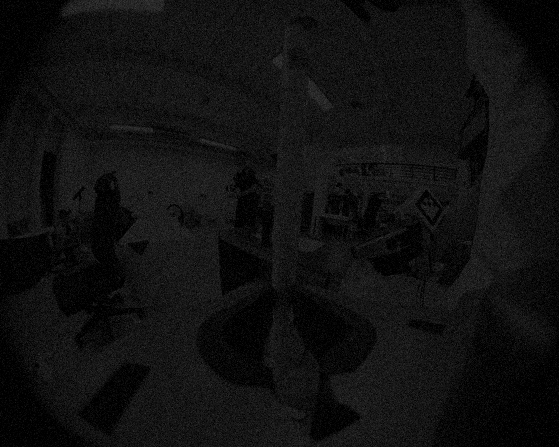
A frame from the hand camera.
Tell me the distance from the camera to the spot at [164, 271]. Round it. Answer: Estimated at 3 feet.
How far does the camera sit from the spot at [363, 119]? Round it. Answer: That's 7 feet.
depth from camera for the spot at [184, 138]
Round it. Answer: Somewhere near 9 feet.
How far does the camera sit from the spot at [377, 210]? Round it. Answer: Around 9 feet.
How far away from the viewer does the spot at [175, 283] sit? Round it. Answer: 3 feet, roughly.
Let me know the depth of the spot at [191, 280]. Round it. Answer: Depth: 4 feet.
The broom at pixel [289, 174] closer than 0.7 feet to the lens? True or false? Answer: True.
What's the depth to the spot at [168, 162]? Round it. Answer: The depth is 10 feet.
